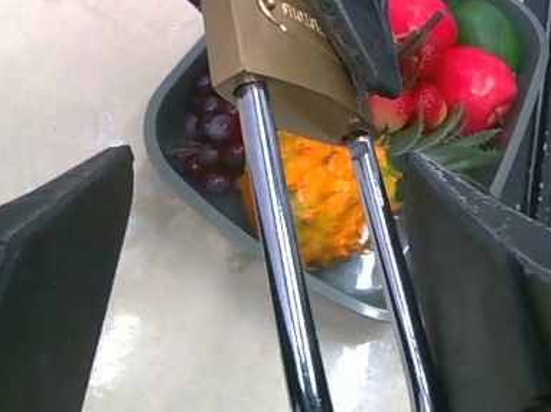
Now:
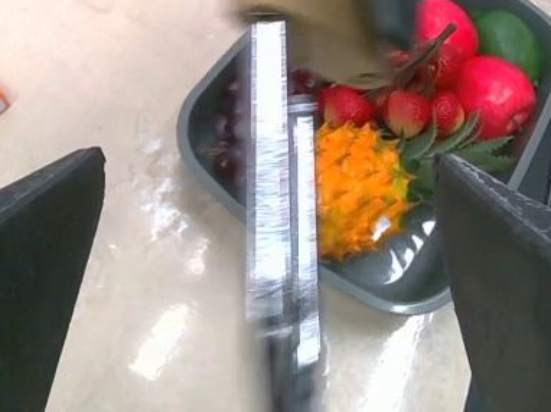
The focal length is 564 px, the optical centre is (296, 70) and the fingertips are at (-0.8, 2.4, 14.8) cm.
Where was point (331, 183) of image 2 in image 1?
[317, 184]
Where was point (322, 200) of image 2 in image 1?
[308, 203]
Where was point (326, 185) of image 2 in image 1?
[312, 186]
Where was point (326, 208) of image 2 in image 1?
[313, 211]
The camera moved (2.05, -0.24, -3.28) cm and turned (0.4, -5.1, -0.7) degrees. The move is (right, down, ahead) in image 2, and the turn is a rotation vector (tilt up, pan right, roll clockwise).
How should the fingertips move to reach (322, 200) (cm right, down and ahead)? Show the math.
Same point in image 1: (308, 203)
Lens distortion: small
With the camera's turn undone = (308, 203) rotated by (-0.4, 5.1, 0.7) degrees = (357, 208)
Shift in x = 357 - 322 = 35 px
Pixels from centre = 357 - 296 = 61 px
Depth = (focal length * move right - pixels from centre * move ahead) / shift = (564 * 2.05 - 61 * (-3.28)) / 35 = (1156.2 - (-200.08)) / 35 = 1356.28 / 35 = 38.8 cm
Right of the camera = (x - centre x) * depth / focal length = (322 - 296) * 38.8 / 564 = 1.8 cm
Down from the camera = (y - centre y) * depth / focal length = (200 - 70) * 38.8 / 564 = 8.9 cm
Offset = (right, down, depth) - fingertips = (1.8, 8.9, 38.8) - (-0.8, 2.4, 14.8) = (2.6, 6.5, 24.0) cm
Between the fingers? no
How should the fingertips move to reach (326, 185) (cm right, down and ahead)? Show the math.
Same point in image 1: (312, 186)
Lens distortion: small
With the camera's turn undone = (312, 186) rotated by (-0.4, 5.1, 0.7) degrees = (361, 191)
Shift in x = 361 - 326 = 35 px
Pixels from centre = 361 - 296 = 65 px
Depth = (focal length * move right - pixels from centre * move ahead) / shift = (564 * 2.05 - 65 * (-3.28)) / 35 = (1156.2 - (-213.2)) / 35 = 1369.4 / 35 = 39.1 cm
Right of the camera = (x - centre x) * depth / focal length = (326 - 296) * 39.1 / 564 = 2.1 cm
Down from the camera = (y - centre y) * depth / focal length = (185 - 70) * 39.1 / 564 = 8.0 cm
Offset = (right, down, depth) - fingertips = (2.1, 8.0, 39.1) - (-0.8, 2.4, 14.8) = (2.9, 5.6, 24.3) cm
Between the fingers? no
